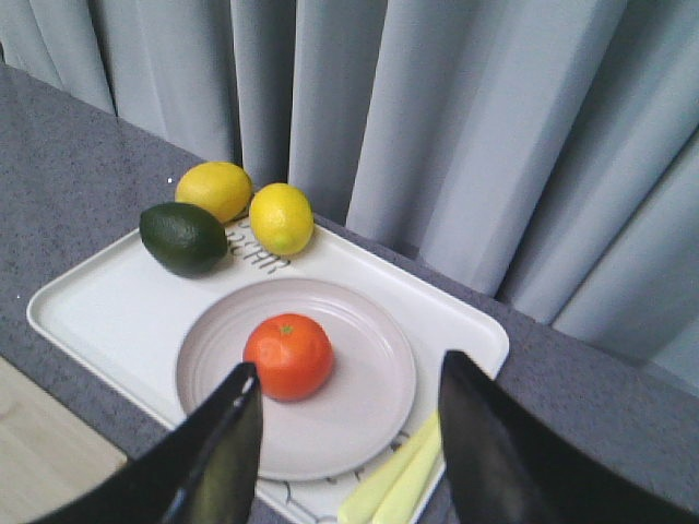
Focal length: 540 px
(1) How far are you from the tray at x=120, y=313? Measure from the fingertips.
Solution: 430 millimeters
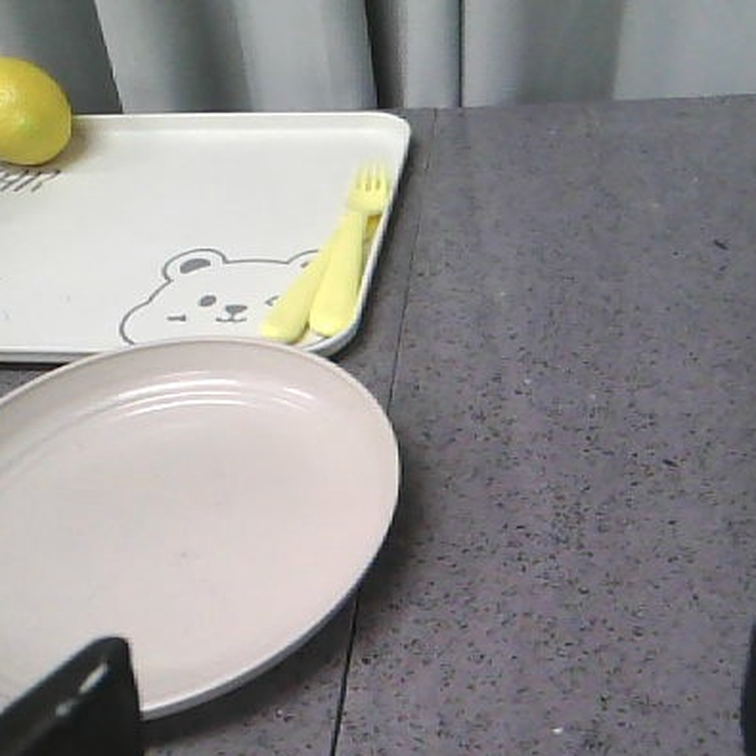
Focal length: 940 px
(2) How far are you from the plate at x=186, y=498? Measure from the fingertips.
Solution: 303 millimeters
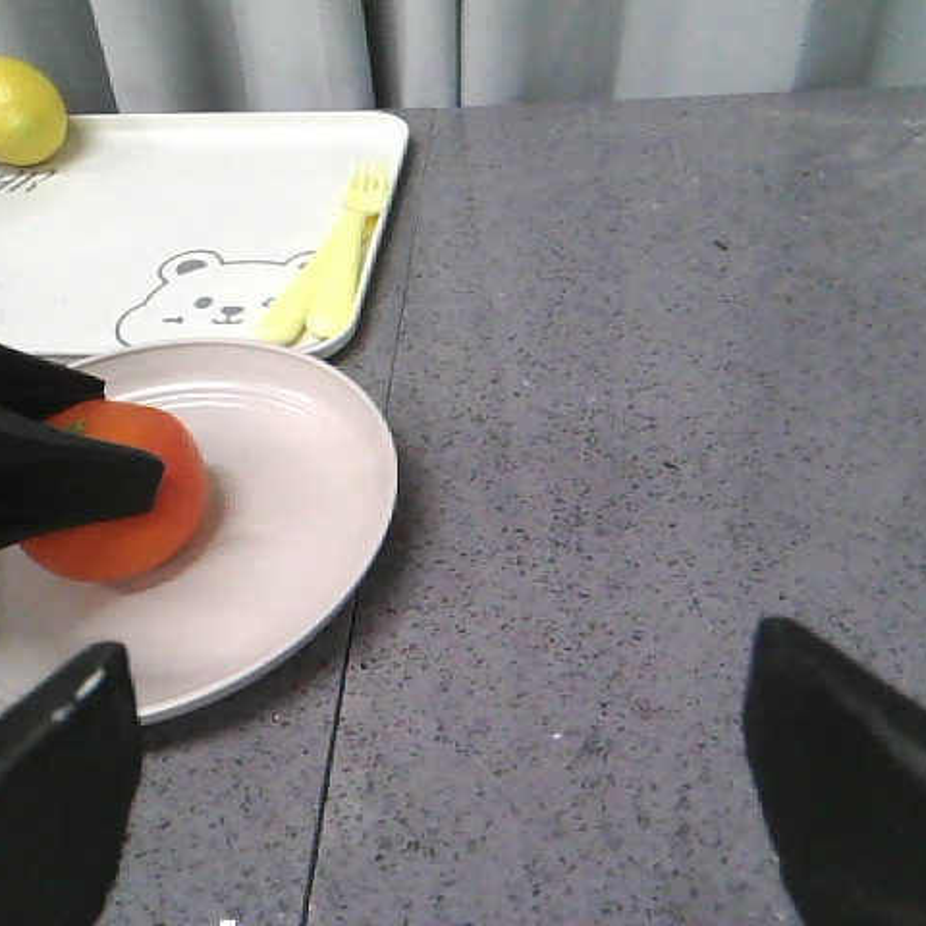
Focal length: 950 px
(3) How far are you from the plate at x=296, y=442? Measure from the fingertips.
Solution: 307 millimeters
